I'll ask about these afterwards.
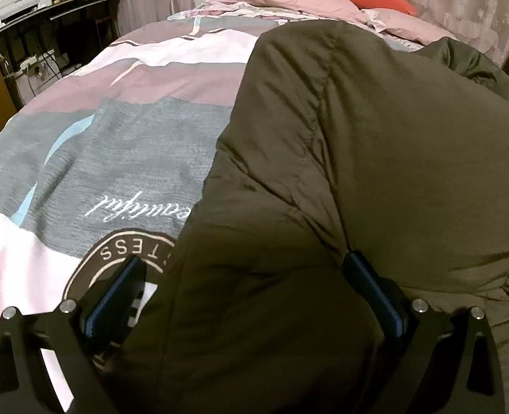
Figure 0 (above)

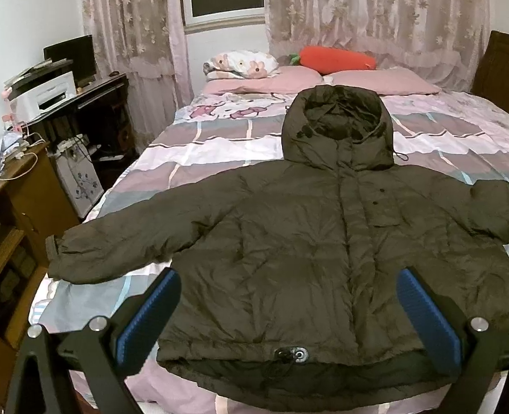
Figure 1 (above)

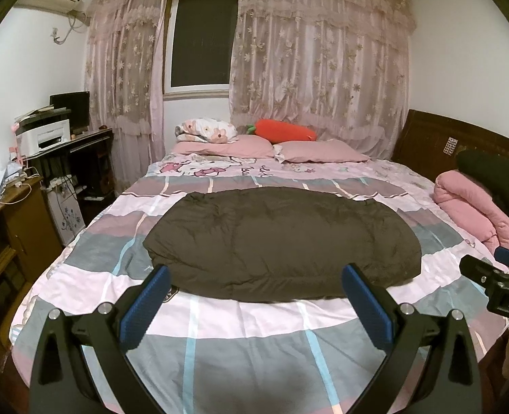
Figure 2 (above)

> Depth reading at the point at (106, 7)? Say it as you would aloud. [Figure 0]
thirty-four inches
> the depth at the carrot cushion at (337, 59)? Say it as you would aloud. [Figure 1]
fifty-four inches
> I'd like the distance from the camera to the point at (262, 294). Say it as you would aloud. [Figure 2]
fourteen inches
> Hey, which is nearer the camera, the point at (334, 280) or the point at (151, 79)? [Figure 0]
the point at (334, 280)
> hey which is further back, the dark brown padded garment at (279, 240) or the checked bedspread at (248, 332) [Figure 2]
the dark brown padded garment
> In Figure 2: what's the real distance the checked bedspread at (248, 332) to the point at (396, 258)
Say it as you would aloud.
fourteen inches
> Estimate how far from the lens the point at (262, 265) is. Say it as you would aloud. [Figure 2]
fourteen inches
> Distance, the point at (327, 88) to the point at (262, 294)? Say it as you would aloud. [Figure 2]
sixty-six inches
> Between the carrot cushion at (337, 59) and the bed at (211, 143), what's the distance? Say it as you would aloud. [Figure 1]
forty-two inches
